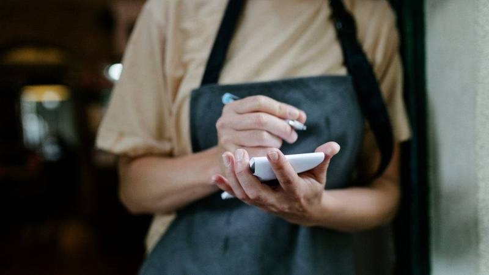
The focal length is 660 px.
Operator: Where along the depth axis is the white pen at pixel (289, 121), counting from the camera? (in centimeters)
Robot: 91.1
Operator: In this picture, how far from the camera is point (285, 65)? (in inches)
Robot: 41.8
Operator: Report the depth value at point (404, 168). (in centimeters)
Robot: 120.3
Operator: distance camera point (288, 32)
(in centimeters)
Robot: 108.2
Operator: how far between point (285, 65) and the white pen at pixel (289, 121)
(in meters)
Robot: 0.178
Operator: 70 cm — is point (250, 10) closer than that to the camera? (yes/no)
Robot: no
